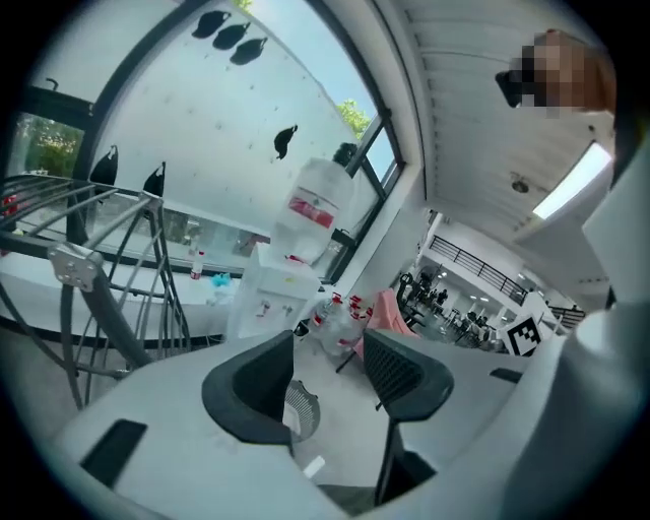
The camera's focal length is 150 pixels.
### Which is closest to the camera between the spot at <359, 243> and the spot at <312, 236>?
The spot at <312, 236>

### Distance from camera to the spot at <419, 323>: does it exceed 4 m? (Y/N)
N

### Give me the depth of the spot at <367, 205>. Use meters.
1.94 m

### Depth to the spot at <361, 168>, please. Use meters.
1.48 m

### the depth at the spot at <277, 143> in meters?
0.86 m

